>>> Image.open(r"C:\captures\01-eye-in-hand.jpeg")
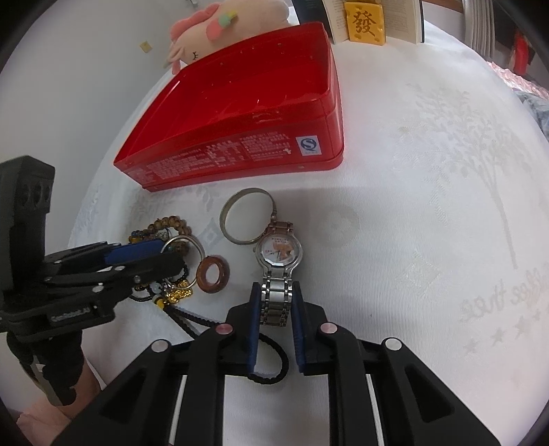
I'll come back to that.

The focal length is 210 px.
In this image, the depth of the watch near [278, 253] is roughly 5.4 inches.
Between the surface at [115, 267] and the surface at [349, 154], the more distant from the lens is the surface at [349, 154].
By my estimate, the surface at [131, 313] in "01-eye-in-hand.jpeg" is 7.0 inches from the camera.
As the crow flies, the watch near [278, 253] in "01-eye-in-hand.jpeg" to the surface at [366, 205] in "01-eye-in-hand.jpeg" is 2.8 inches.
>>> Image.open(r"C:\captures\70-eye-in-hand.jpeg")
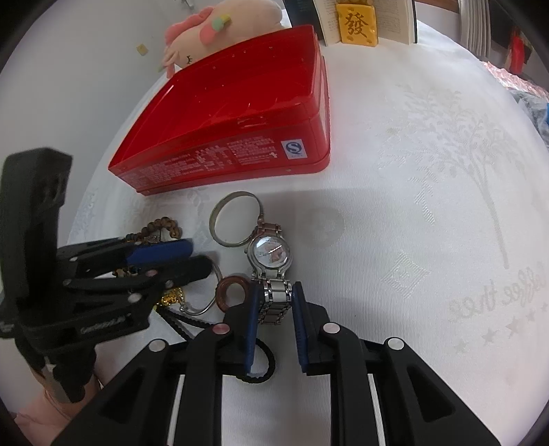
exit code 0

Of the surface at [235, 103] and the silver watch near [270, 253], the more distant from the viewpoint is the surface at [235, 103].
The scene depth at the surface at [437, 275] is 4.1 inches.
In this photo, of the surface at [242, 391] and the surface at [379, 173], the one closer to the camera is the surface at [242, 391].
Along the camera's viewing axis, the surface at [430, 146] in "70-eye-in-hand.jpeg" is 5.5 inches out.
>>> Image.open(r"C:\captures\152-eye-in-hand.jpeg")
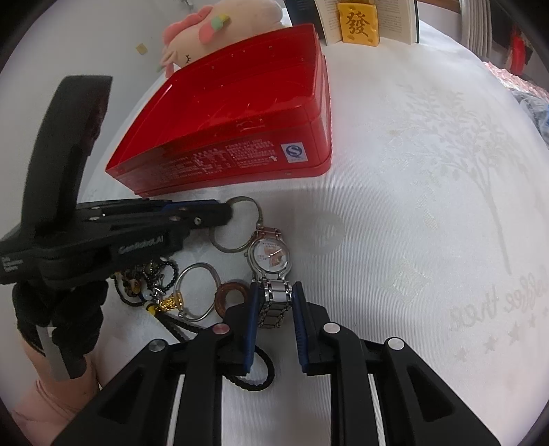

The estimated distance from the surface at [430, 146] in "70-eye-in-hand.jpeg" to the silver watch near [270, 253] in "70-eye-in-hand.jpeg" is 6.5 inches.
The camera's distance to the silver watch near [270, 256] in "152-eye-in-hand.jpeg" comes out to 5.5 inches.
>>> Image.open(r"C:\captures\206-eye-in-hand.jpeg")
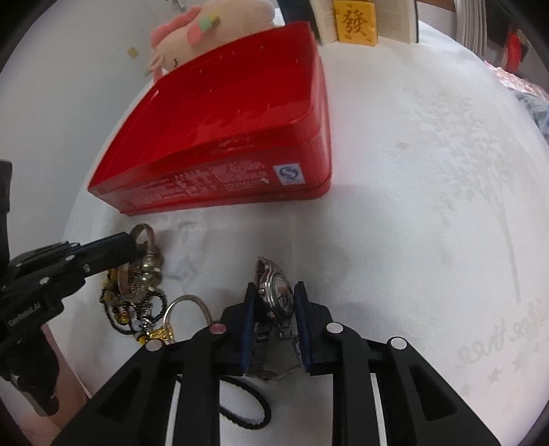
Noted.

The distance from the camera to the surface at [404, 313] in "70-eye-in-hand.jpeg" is 4.0 inches.
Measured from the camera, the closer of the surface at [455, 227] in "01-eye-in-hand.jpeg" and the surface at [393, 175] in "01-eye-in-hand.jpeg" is the surface at [455, 227] in "01-eye-in-hand.jpeg".
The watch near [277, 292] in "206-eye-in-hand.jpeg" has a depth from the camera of 4.3 inches.
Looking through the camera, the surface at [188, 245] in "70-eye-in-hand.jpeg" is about 6.9 inches away.
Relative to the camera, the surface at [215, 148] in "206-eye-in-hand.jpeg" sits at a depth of 4.2 inches.
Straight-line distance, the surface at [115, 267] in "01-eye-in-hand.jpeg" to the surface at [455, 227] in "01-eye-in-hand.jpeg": 9.3 inches.
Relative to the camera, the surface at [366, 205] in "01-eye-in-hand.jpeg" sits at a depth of 5.5 inches.
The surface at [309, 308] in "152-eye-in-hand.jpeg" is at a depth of 3.7 inches.
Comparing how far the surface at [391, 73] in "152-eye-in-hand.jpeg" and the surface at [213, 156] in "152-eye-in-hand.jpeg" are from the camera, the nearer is the surface at [213, 156] in "152-eye-in-hand.jpeg".
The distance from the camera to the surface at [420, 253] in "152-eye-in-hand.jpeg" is 4.4 inches.
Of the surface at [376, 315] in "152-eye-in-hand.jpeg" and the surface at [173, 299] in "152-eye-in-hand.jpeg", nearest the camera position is the surface at [376, 315] in "152-eye-in-hand.jpeg".
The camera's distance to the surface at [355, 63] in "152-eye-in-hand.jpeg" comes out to 8.7 inches.
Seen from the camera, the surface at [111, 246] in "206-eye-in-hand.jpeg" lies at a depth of 4.2 inches.
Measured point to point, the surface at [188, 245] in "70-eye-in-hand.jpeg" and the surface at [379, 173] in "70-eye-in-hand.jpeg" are 6.6 inches apart.
